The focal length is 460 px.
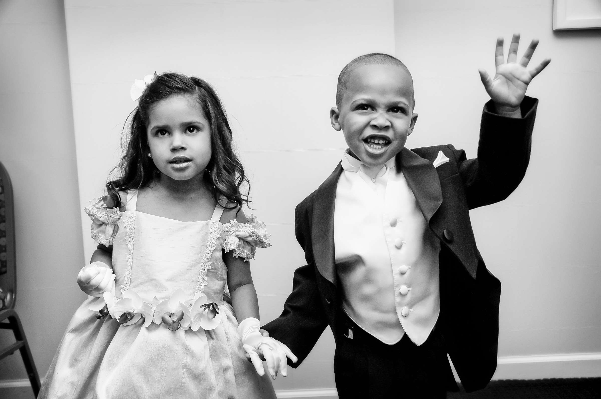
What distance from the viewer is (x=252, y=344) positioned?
1.07 meters

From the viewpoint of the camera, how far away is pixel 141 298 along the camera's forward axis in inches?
43.3

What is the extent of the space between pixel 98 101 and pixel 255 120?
60 centimetres

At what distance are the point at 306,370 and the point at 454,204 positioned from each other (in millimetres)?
1153

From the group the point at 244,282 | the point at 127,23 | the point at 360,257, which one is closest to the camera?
the point at 360,257

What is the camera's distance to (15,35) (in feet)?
6.07

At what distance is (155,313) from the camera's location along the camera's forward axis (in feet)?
3.51

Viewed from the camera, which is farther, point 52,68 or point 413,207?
point 52,68

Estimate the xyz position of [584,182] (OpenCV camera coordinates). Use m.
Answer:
(1.20, -0.07, 1.94)

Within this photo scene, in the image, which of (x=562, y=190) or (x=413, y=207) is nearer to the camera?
(x=413, y=207)

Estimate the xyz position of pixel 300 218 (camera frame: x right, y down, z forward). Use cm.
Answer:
(0, 5, 119)

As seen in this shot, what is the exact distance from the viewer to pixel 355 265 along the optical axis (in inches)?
42.4

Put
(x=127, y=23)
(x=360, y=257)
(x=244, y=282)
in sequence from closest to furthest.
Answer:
(x=360, y=257) → (x=244, y=282) → (x=127, y=23)

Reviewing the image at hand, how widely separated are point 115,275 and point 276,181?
0.78m

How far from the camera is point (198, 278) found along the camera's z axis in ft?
3.87

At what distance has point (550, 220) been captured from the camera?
1948mm

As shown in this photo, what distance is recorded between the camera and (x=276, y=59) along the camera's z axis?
1733mm

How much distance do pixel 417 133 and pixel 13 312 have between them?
1.68 metres

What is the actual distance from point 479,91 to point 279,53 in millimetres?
836

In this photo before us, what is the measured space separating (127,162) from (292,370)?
111cm

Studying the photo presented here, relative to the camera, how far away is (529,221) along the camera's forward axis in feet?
6.39

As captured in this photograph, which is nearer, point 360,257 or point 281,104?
point 360,257

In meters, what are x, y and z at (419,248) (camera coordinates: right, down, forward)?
(0.28, 0.11, 1.06)
